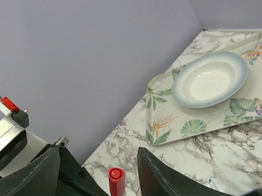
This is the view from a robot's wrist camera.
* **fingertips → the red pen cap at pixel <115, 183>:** 2.9cm
